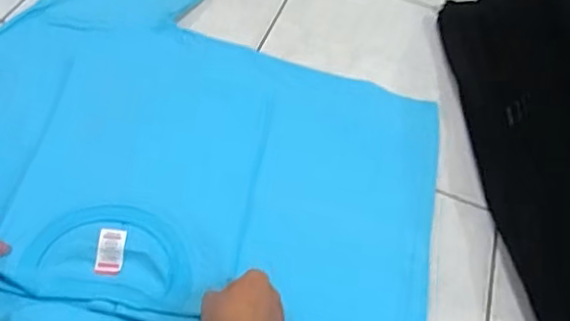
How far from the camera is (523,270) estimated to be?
2.530ft

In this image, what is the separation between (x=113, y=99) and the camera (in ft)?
2.739

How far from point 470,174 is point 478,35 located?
0.742ft

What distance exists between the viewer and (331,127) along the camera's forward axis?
0.835 metres

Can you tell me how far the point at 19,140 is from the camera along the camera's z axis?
774 mm

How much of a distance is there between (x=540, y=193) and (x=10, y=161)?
710mm

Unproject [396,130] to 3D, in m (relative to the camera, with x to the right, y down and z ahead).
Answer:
(0.155, -0.047, 0.840)

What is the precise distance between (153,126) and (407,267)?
0.397 m

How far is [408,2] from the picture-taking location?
1.032m

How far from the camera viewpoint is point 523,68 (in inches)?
32.73

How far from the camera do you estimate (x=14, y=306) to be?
2.026ft

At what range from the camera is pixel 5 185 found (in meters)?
0.739

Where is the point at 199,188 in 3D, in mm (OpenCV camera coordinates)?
(-123, 37, 804)

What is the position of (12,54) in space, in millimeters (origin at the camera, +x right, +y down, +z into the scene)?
(-410, -158, 799)

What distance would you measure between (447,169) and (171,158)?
397mm

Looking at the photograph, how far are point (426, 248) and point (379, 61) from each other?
1.125 feet

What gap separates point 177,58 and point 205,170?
19.0 centimetres

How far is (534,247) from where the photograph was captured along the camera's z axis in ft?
2.545
